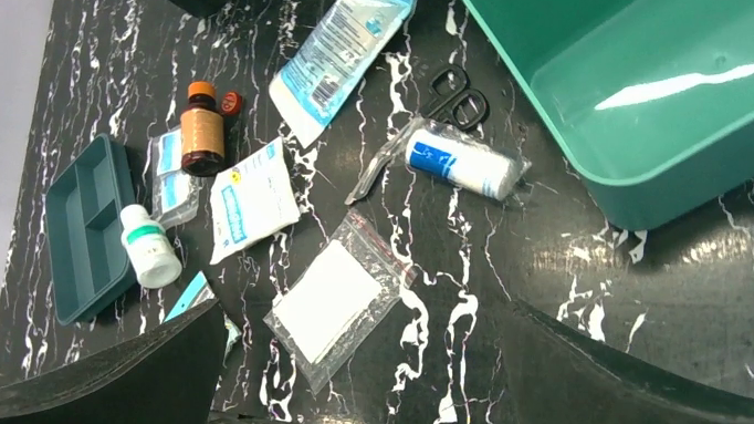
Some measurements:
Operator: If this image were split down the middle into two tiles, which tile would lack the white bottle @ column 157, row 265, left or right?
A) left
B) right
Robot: B
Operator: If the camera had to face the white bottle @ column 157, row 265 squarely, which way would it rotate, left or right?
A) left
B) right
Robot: A
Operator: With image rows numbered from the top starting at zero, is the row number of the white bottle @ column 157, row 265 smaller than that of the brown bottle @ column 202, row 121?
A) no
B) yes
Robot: A
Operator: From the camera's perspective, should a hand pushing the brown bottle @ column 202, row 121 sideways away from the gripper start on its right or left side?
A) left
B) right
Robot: B
